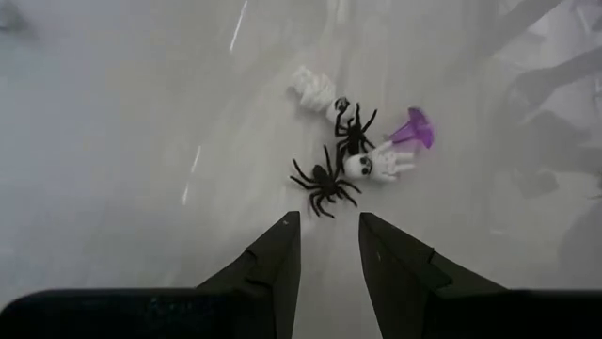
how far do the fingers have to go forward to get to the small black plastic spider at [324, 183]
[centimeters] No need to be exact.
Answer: 4
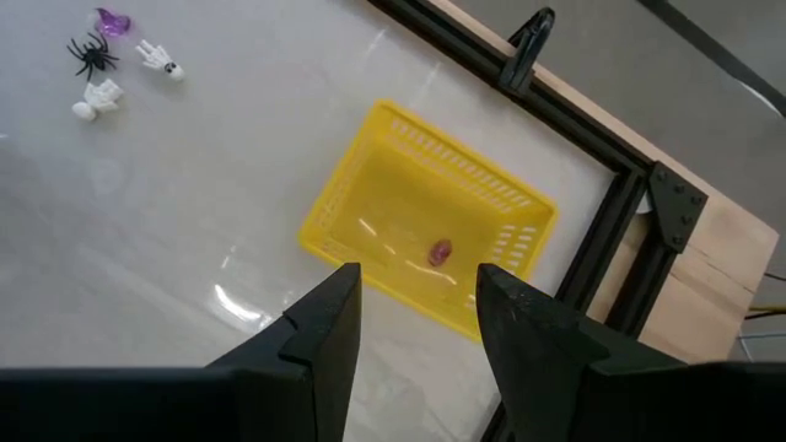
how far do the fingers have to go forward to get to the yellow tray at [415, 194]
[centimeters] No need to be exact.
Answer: 21
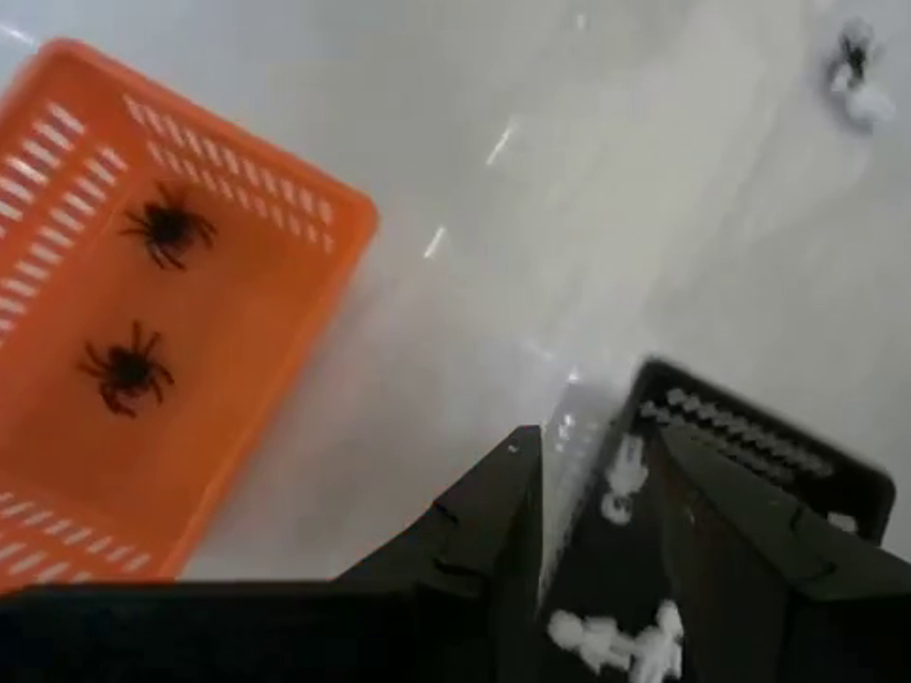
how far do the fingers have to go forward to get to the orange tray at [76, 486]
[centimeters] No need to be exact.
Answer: 9
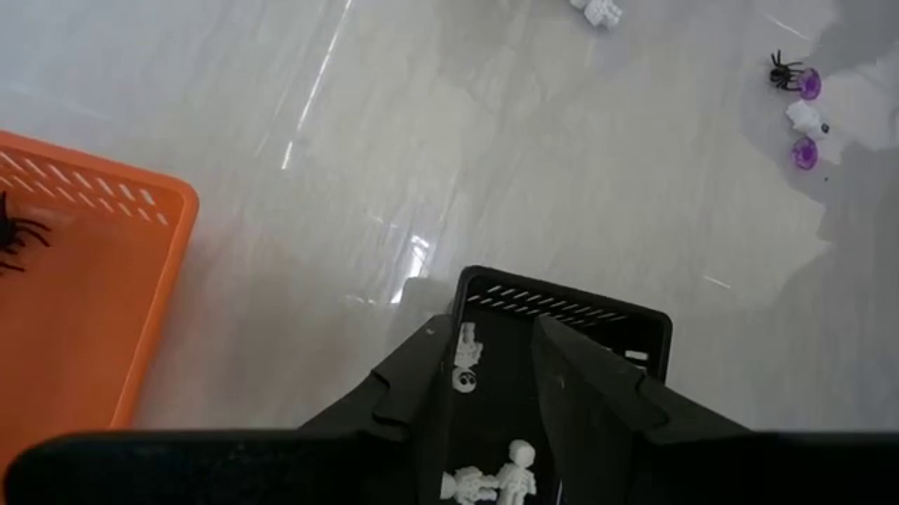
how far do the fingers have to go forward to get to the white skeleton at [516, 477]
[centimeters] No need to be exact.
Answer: 8
